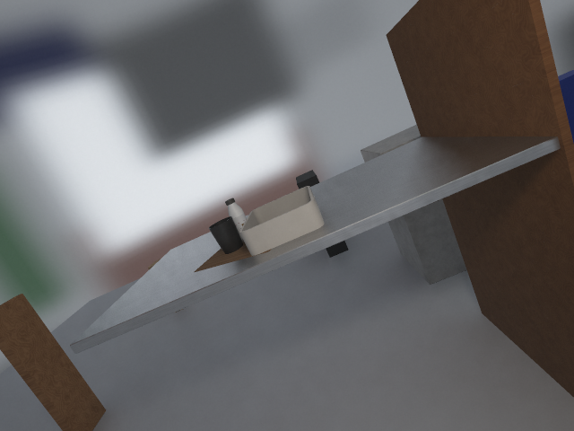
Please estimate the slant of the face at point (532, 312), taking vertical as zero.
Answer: 0 degrees
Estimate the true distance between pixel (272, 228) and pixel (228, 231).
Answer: 0.191 m
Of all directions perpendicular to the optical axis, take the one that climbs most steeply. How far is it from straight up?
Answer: 12 degrees
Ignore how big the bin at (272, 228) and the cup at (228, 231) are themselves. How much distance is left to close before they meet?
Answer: 0.040 m
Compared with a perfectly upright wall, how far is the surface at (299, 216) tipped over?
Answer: 0 degrees
